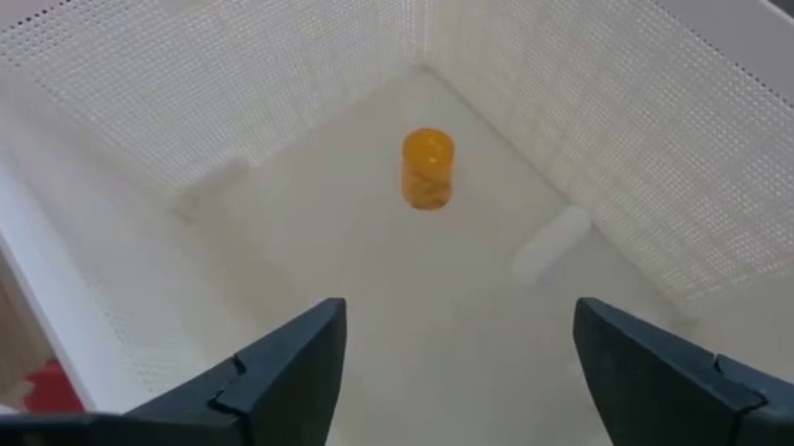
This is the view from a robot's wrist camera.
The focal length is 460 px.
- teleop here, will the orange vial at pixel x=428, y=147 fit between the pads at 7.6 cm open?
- Yes
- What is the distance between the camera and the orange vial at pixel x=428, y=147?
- Around 31.8 cm
